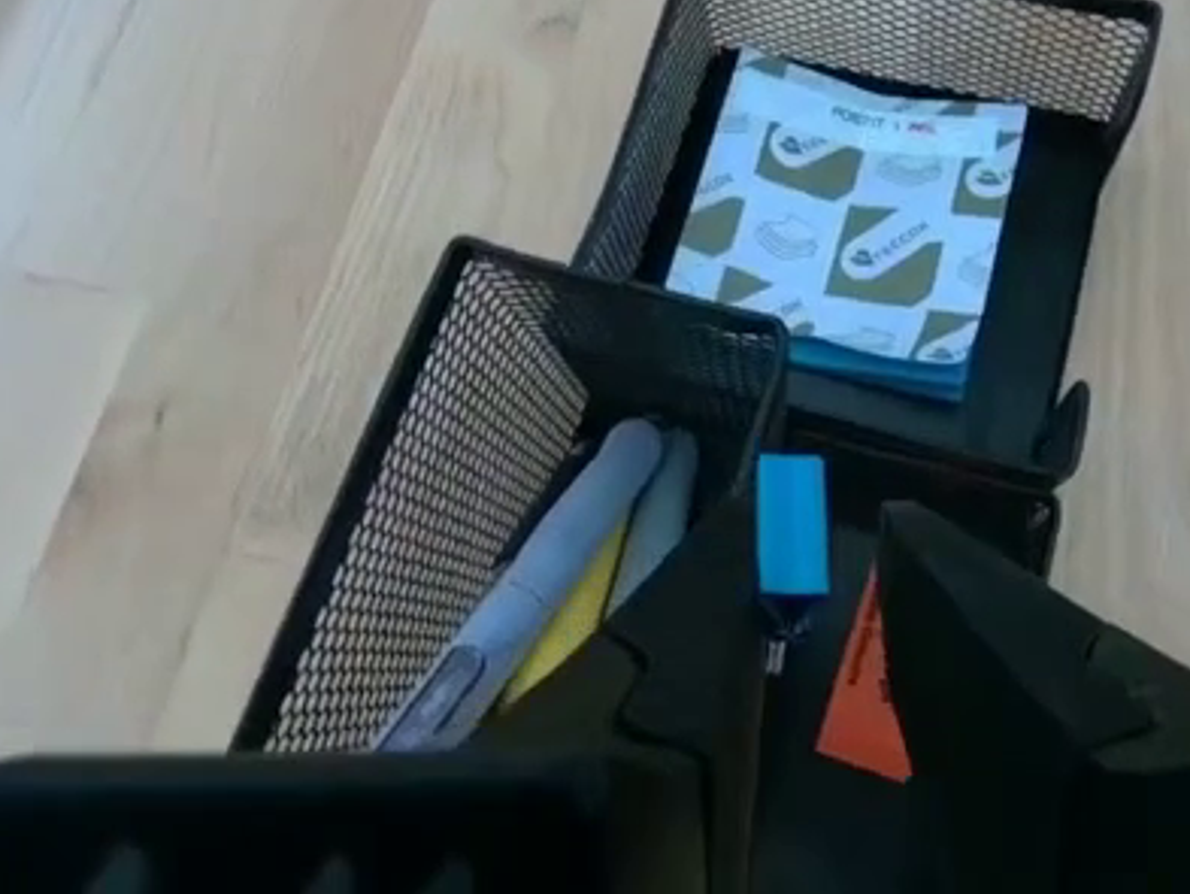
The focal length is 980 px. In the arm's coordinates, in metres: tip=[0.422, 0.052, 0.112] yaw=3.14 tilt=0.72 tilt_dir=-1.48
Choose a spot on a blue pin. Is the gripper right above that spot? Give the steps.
Blue pin: at (794, 534)
Going straight down, the gripper lands at: (810, 532)
Gap right in the picture: about -0.001 m
Gap up in the picture: about -0.003 m
Picture right, in the arm's axes = (cos(yaw), sin(yaw)) = (cos(3.14), sin(3.14)) = (-1.000, 0.002)
Picture up, in the arm's axes = (-sin(yaw), cos(yaw)) = (-0.002, -1.000)
Move = gap right * picture right + gap up * picture up = -0.001 * (-1.000, 0.002) + (-0.003) * (-0.002, -1.000) = (0.001, 0.003) m
Target = tip + move = (0.422, 0.052) + (0.001, 0.003) = (0.423, 0.055) m
Length of the move = sqrt(0.001^2 + 0.003^2) = 0.003 m
Lined up (within 0.02 m)? 0.003 < 0.02, so yes
